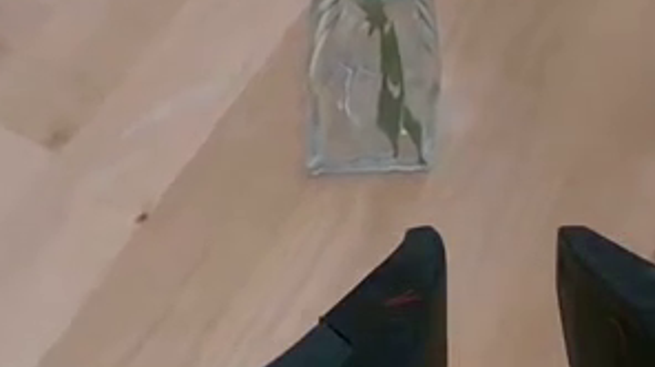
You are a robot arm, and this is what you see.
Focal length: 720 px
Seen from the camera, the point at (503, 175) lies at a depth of 305 mm.
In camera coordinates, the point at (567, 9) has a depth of 340 mm.
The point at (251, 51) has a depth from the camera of 329 mm.
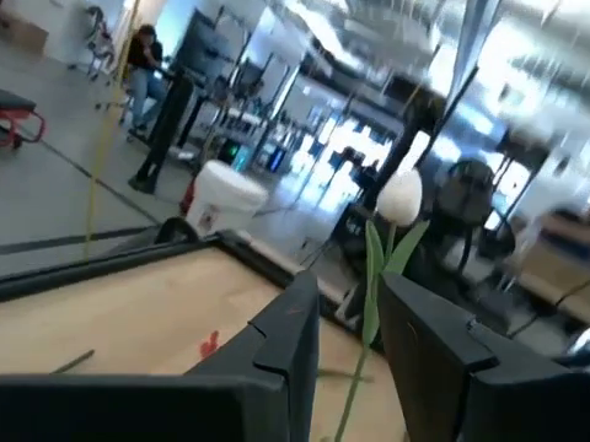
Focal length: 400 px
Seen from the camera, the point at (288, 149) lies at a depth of 5013 mm.
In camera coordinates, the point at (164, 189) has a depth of 3562 mm.
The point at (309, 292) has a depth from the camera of 90 mm.
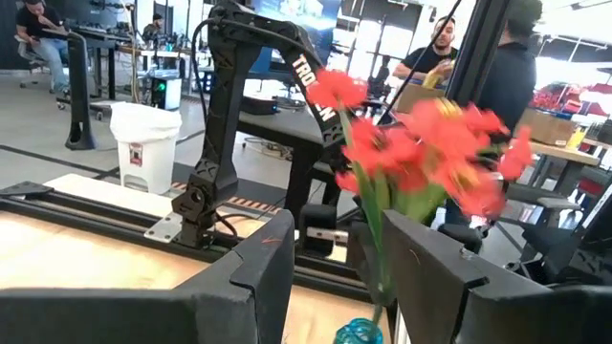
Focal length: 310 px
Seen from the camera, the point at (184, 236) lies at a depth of 549 mm.
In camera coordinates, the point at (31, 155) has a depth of 2535 mm.
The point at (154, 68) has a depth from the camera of 4415 mm.
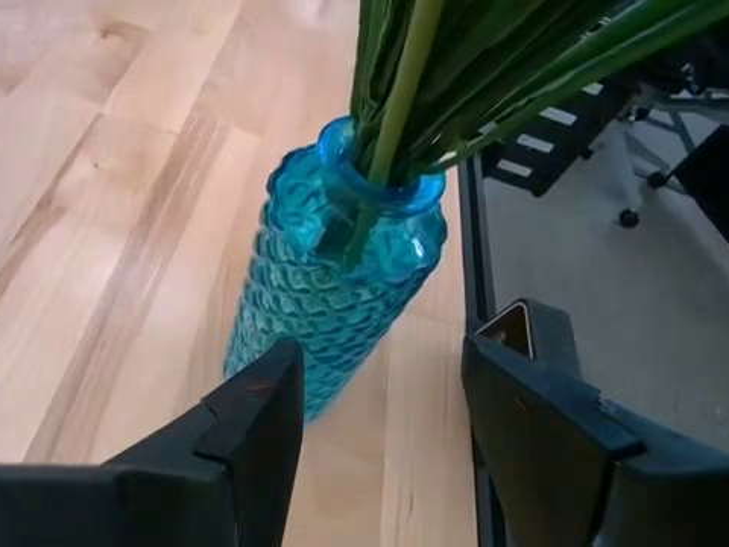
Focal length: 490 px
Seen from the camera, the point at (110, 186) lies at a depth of 258 mm.
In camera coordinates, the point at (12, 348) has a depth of 197 mm.
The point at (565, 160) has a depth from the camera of 637 mm.
